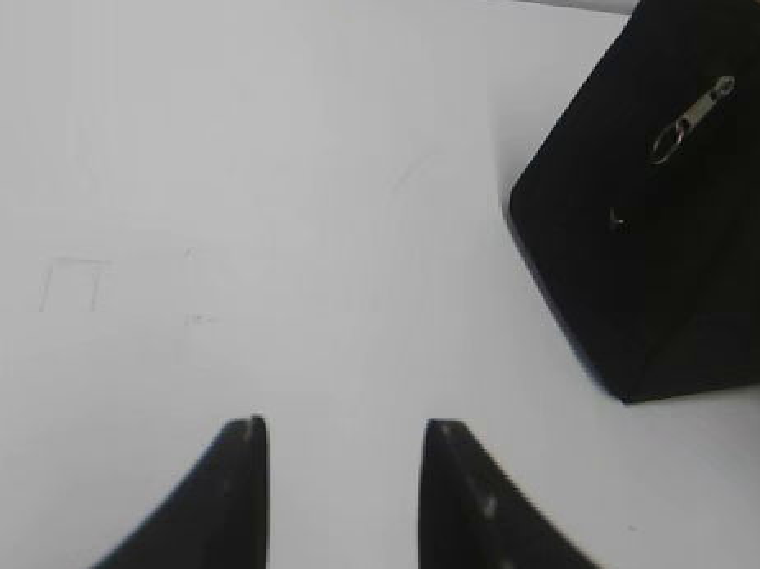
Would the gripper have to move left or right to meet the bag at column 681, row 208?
The bag at column 681, row 208 is positioned to the gripper's right.

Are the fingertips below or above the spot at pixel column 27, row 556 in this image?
The fingertips appear above the spot at pixel column 27, row 556 in the image.

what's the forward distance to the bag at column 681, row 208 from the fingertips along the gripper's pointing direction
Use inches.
Moving straight along its axis, the tool tip reaches the level of the bag at column 681, row 208 after 9.8 in.

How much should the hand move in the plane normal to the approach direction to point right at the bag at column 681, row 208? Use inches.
Aligning the claw with the bag at column 681, row 208 in the gripper's frame takes 6.0 in right and 1.2 in down.

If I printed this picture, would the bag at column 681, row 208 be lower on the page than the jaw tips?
No.

